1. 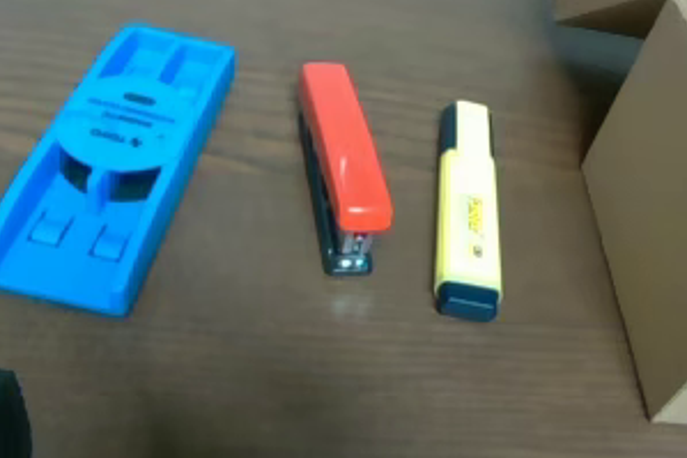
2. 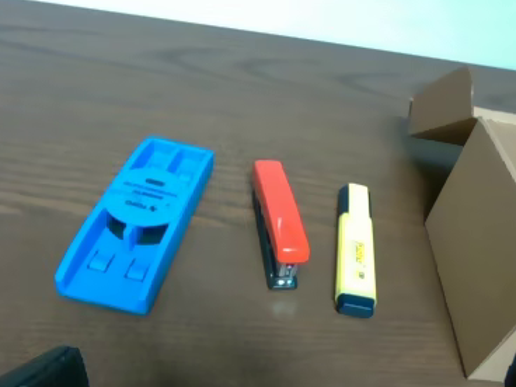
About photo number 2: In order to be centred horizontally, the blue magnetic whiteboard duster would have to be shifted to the right.
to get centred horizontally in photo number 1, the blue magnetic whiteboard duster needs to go right.
